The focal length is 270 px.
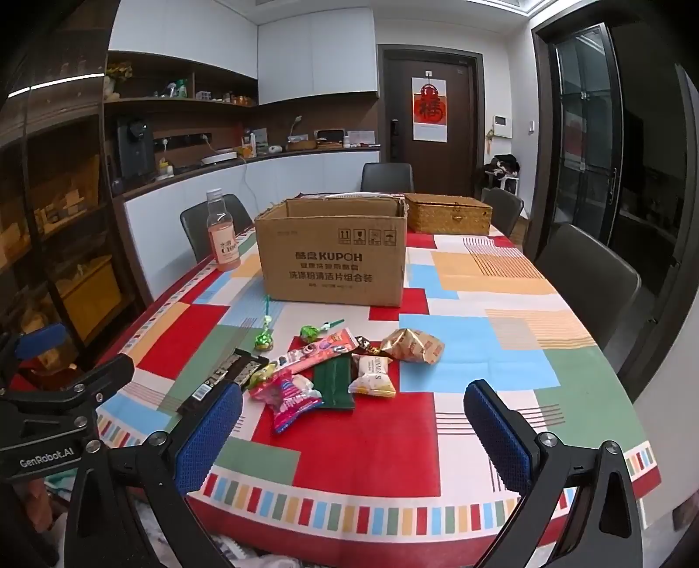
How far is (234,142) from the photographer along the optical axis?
200.1cm

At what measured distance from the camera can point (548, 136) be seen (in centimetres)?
128.9

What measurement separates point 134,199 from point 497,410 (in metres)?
1.250

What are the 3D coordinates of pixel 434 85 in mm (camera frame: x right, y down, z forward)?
(765, -2028, 1846)

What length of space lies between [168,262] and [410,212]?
1069 millimetres

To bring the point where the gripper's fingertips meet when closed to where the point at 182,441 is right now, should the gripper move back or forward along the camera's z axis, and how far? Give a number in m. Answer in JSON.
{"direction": "back", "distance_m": 0.067}

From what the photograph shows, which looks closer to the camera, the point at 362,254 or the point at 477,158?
the point at 362,254

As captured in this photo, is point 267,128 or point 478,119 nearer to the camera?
point 478,119

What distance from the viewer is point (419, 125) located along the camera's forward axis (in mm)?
2099

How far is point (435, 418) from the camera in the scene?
0.836 feet

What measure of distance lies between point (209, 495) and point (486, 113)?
2810 millimetres

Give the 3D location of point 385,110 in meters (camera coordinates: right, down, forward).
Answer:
(0.297, -1.749, 2.010)

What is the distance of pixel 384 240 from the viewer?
367 millimetres

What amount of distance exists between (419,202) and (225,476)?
0.732 meters

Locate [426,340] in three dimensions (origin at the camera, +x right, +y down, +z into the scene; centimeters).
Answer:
(8.6, 4.7, 31.1)

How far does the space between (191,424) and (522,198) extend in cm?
247.0

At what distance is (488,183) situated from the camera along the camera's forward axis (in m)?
2.093

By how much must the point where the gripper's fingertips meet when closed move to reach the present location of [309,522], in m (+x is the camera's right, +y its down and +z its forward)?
(-0.038, 0.149, 0.037)

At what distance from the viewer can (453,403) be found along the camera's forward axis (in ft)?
0.885

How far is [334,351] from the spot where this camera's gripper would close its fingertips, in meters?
0.195

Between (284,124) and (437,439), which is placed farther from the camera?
(284,124)

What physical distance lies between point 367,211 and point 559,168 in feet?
6.011

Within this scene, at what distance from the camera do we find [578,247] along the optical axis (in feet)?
1.701

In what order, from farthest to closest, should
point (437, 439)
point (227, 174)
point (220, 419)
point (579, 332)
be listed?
point (227, 174) > point (579, 332) > point (437, 439) > point (220, 419)

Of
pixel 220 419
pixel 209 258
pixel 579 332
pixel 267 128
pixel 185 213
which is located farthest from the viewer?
pixel 267 128

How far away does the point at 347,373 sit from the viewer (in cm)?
30.4

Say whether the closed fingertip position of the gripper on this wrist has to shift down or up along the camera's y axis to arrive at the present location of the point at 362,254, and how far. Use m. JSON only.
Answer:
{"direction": "up", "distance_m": 0.104}
